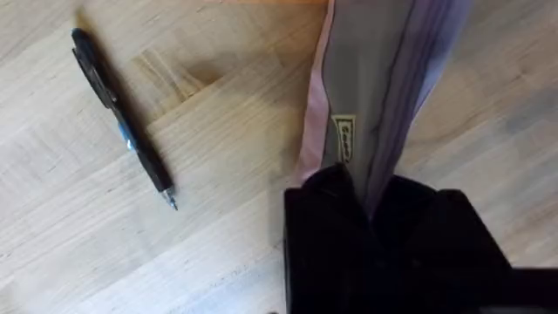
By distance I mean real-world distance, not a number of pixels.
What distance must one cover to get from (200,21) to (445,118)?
20.3 cm

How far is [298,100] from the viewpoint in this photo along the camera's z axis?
245mm

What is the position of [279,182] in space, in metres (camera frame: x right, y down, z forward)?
(0.002, 0.018, 0.256)

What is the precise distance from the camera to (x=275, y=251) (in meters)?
0.27

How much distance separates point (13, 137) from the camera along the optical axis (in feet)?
0.80

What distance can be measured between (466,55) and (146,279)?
313mm

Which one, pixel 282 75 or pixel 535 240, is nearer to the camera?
pixel 282 75

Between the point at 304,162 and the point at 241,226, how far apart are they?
0.244 ft

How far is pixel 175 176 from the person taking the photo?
0.25 metres

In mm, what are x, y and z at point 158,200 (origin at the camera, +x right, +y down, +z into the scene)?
(-95, 32, 255)

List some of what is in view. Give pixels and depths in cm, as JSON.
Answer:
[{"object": "dark pen", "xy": [122, 118], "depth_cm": 23.5}]

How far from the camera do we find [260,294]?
27.2 centimetres

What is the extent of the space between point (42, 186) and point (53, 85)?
0.08 metres

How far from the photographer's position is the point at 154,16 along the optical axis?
23.2 centimetres

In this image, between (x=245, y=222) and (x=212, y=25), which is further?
(x=245, y=222)

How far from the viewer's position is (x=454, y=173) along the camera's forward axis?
0.26m

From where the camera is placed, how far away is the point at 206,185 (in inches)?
10.01
